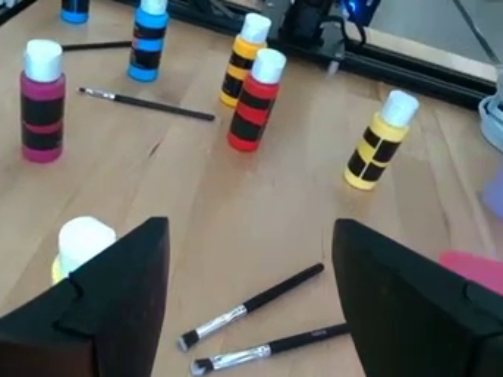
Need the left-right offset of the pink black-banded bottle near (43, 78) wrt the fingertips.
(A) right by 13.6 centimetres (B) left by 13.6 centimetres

(B)

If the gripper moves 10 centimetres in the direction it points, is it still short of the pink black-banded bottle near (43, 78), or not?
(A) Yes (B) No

(A)

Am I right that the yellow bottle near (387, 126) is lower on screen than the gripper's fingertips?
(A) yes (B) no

(B)

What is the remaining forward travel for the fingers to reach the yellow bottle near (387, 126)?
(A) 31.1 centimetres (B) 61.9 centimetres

(A)

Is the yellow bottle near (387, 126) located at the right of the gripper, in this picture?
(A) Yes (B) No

(A)

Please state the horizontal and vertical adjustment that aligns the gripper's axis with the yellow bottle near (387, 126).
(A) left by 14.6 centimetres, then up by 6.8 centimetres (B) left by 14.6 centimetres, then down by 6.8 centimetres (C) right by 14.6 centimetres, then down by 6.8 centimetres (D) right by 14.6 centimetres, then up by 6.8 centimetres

(C)

